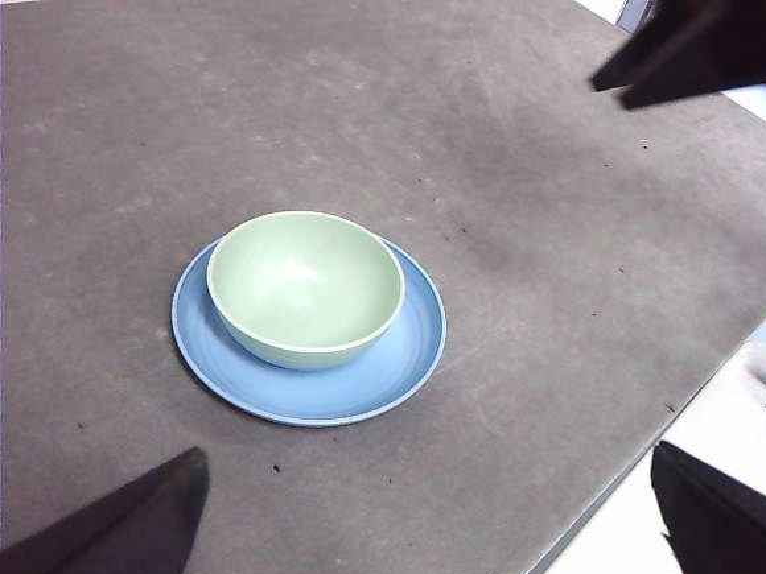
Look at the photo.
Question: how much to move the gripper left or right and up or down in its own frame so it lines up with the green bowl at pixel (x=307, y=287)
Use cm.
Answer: Left by 10.3 cm; down by 7.7 cm.

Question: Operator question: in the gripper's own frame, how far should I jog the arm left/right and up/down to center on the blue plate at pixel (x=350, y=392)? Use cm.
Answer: Left by 6.0 cm; down by 13.2 cm.

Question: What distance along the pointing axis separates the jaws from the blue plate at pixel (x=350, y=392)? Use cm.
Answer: 28.3 cm.

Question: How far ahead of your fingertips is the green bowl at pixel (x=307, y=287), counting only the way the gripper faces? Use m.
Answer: 0.361 m.

